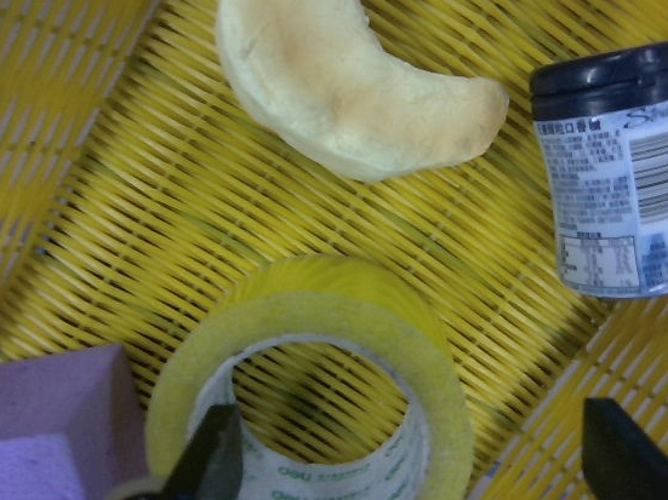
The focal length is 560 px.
What 3D move, in the hand's own frame, puts the fingertips on the tape near (x=348, y=304)? Tell me briefly. -> 18 millimetres left, 26 millimetres up and 22 millimetres forward in the gripper frame.
